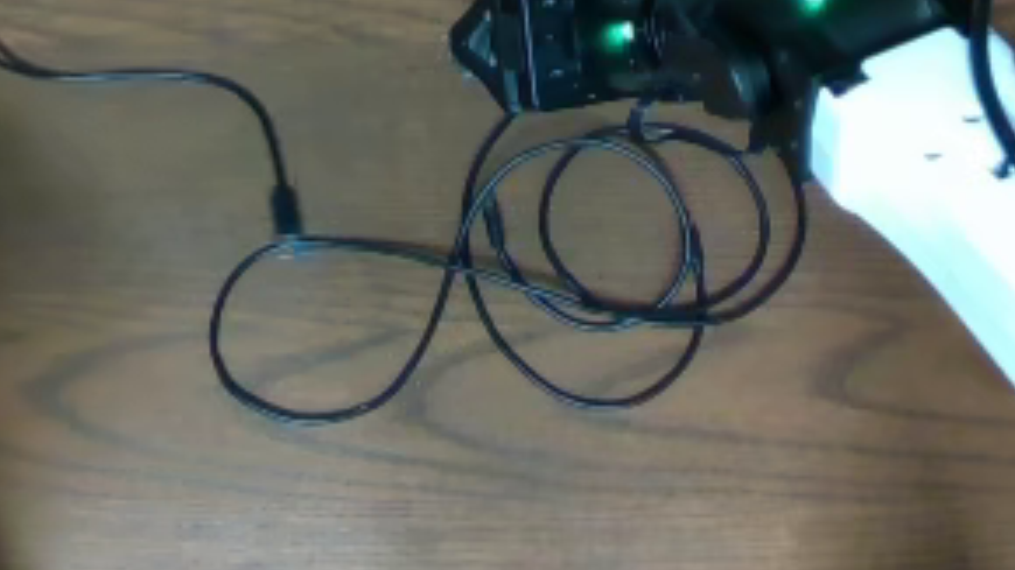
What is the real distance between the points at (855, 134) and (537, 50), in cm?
19.7
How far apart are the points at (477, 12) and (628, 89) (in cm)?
9.3
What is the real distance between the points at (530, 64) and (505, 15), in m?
0.032
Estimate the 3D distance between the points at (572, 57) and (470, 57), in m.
0.079
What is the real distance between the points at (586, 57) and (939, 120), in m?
0.211
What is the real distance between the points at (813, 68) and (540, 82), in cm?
18.1
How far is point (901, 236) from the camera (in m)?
0.536
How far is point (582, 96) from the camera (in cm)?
71.7
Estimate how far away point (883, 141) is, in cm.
52.0
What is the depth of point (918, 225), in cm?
52.1
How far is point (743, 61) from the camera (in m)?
0.564
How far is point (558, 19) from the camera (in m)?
0.710
